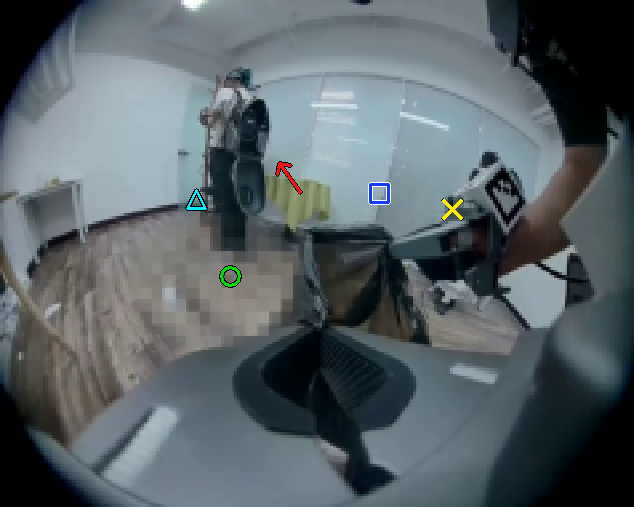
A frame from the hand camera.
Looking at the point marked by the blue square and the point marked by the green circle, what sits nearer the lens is the point marked by the green circle.
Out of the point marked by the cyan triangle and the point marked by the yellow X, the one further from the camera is the point marked by the cyan triangle.
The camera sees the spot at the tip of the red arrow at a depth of 2.10 m.
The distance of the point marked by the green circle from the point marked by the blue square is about 1.88 m.
